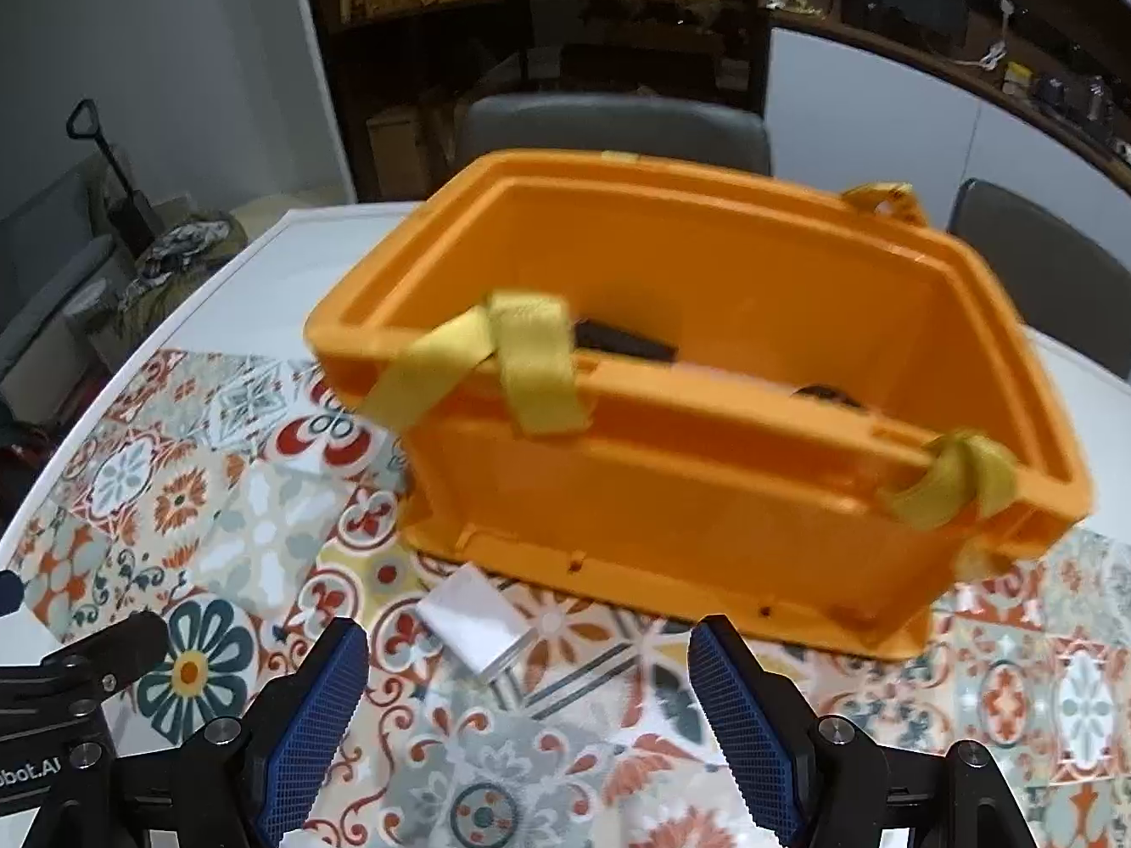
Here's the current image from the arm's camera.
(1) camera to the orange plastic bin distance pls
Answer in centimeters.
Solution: Around 16.1 cm
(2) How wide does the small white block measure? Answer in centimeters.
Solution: Around 3.5 cm
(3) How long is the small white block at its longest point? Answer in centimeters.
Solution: Around 5.0 cm
